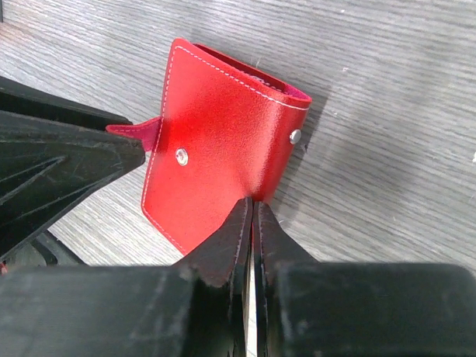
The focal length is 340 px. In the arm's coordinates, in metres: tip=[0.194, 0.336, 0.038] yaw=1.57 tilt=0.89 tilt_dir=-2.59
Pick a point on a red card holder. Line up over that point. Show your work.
Red card holder: at (223, 135)
Spot straight below the gripper: (278, 198)
Gap right in the image ≈ -0.014 m
Gap up in the image ≈ 0.032 m
Image right, in the arm's axes = (cos(yaw), sin(yaw)) = (cos(1.57), sin(1.57)) = (0.001, 1.000)
Image up, in the arm's axes = (-sin(yaw), cos(yaw)) = (-1.000, 0.001)
Move = gap right * image right + gap up * image up = -0.014 * (0.001, 1.000) + 0.032 * (-1.000, 0.001) = (-0.032, -0.014) m
Target = tip + move = (0.194, 0.336) + (-0.032, -0.014) = (0.162, 0.322) m
Distance to move = sqrt((-0.032)^2 + (-0.014)^2) = 0.035 m
Already lined up (within 0.02 m)? 0.035 >= 0.02, so no
